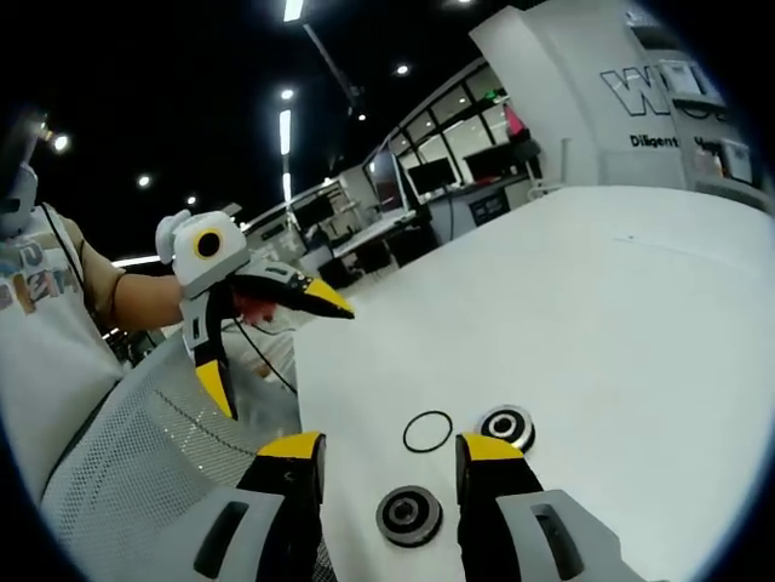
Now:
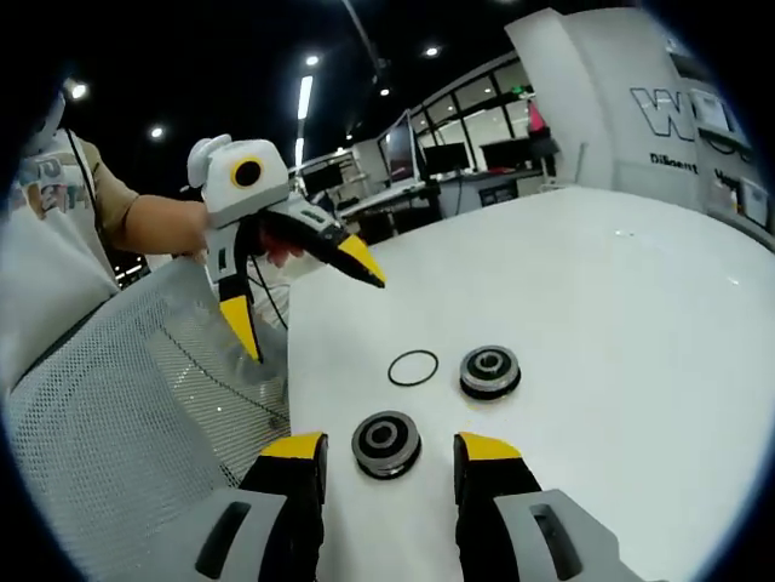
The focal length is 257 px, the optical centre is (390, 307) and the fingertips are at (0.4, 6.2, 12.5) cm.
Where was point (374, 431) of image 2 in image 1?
[396, 507]
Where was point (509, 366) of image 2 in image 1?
[523, 428]
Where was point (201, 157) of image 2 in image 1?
[166, 234]
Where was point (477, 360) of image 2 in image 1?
[491, 425]
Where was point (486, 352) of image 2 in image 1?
[498, 414]
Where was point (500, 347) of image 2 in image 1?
[511, 406]
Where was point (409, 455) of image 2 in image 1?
[432, 527]
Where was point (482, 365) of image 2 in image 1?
[496, 430]
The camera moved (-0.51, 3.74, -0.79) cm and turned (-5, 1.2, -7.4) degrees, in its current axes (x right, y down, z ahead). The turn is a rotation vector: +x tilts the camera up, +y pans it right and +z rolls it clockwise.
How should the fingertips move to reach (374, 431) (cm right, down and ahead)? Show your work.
Same point in image 1: (396, 507)
Lens distortion: too large to triangulate
Depth by eye ≈ 14.3 cm
Right of the camera ≈ -0.9 cm
Down from the camera ≈ 7.5 cm
Offset = (right, down, depth) - fingertips = (-0.9, 7.5, 14.3) - (0.4, 6.2, 12.5) = (-1.3, 1.3, 1.8) cm
Between the fingers? no
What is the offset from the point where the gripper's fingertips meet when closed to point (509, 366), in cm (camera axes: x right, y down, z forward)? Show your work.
Same point in image 1: (523, 428)
Lens distortion: too large to triangulate
Depth by eye ≈ 15.7 cm
Right of the camera ≈ 8.0 cm
Down from the camera ≈ 4.0 cm
Offset = (right, down, depth) - fingertips = (8.0, 4.0, 15.7) - (0.4, 6.2, 12.5) = (7.6, -2.2, 3.2) cm
Between the fingers? no
